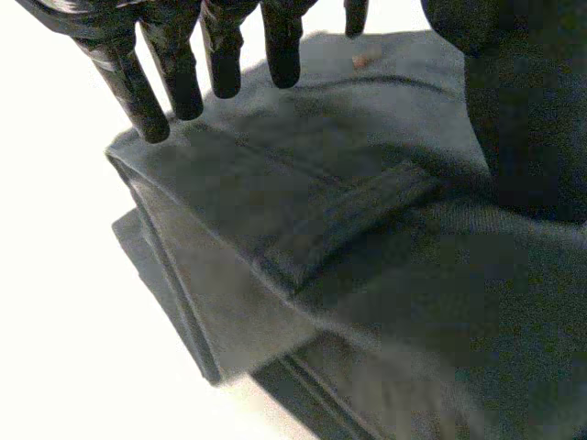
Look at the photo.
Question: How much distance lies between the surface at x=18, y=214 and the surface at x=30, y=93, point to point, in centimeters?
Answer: 16.4 centimeters.

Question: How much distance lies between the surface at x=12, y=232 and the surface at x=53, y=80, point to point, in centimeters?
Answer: 20.5 centimeters.

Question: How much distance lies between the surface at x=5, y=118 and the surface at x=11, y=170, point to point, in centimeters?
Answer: 6.5 centimeters.

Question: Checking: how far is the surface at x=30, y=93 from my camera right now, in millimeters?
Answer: 461 millimeters.

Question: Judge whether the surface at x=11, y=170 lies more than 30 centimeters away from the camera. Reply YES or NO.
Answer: YES.

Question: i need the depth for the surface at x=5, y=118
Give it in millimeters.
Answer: 454 millimeters.

